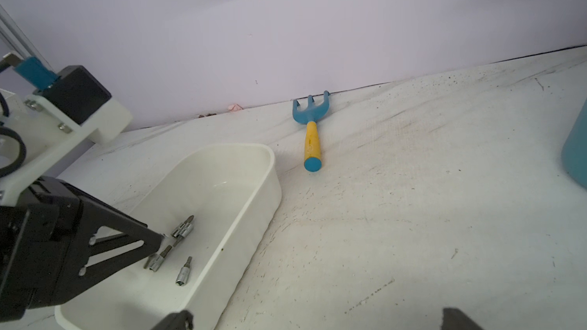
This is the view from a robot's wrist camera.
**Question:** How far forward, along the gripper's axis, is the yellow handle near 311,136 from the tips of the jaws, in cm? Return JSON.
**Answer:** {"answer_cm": 33.3}

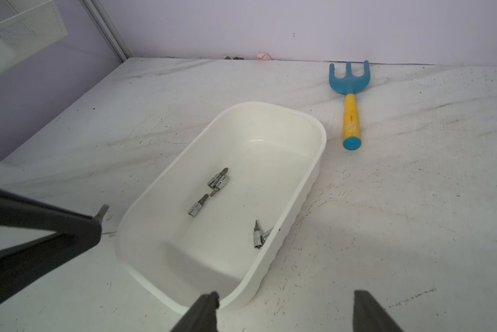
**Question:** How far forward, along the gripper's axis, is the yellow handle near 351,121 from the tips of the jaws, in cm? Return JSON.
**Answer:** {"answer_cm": 27.6}

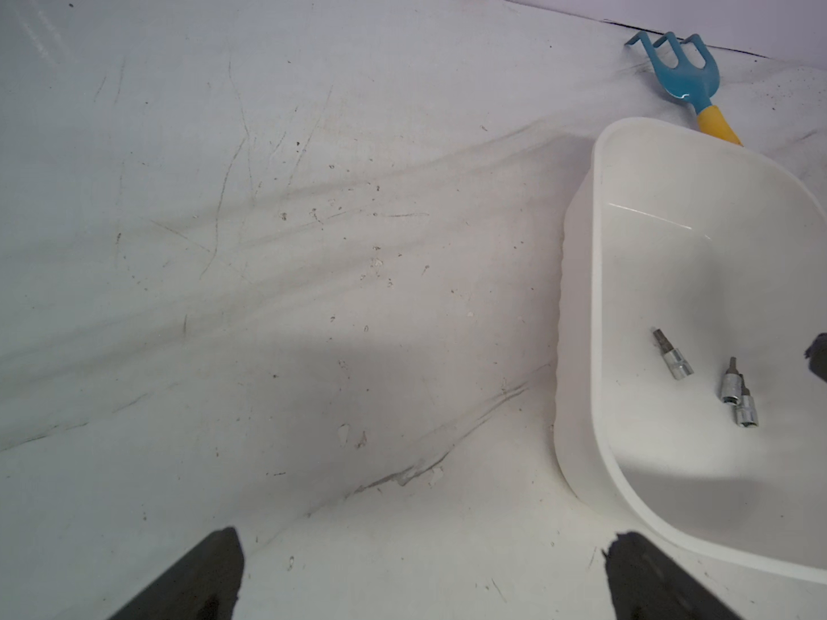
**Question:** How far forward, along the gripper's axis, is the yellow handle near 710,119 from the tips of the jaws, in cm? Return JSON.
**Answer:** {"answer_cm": 33.1}

